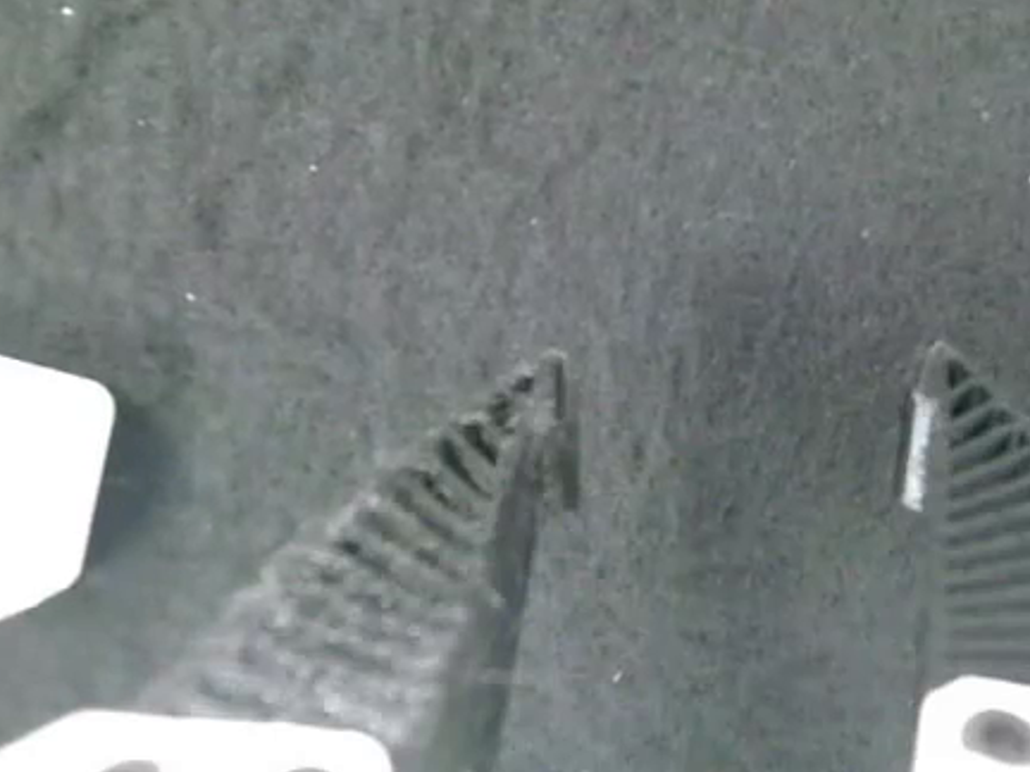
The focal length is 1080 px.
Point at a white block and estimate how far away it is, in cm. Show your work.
Pixel: (15, 432)
Opposite edges: (19, 363), (19, 611)
Size in the image = 611 - 363 = 248 px
True size: about 3.5 cm
Distance from the camera = focal length * true size / size in the image = 1080 * 3.5 / 248 = 15.2 cm
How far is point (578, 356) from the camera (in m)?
0.145
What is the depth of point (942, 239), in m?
0.141
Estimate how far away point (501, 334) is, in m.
0.146
